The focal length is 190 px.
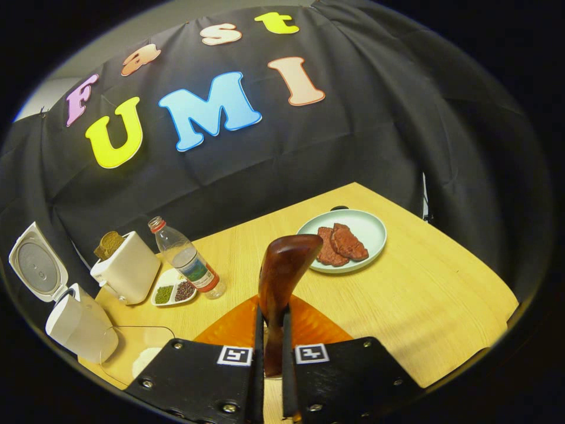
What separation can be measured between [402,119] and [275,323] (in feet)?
2.985

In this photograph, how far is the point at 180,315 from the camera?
322 mm

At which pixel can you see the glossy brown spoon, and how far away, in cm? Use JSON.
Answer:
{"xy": [283, 277], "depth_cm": 9.0}

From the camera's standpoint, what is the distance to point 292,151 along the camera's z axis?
0.735 m

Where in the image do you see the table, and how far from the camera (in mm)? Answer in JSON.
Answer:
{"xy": [422, 294], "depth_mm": 207}

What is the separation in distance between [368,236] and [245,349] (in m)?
0.365

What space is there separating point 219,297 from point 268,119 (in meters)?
0.710

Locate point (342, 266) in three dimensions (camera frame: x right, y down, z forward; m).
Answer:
(0.114, 0.114, 0.328)

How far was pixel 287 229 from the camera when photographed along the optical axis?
519 millimetres

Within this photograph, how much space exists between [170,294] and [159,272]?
173 millimetres

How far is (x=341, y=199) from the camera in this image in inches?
22.18

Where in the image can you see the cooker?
(80,324)

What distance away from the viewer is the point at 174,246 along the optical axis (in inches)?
11.57

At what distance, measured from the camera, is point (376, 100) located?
651mm

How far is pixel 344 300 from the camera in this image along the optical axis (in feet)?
0.870

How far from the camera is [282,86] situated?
0.623 metres

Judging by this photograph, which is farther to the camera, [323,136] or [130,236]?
[323,136]

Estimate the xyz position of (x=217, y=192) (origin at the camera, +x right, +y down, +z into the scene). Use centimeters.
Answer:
(-27.1, -9.5, 75.8)

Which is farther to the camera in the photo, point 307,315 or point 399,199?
point 399,199

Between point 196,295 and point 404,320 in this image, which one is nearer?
point 404,320
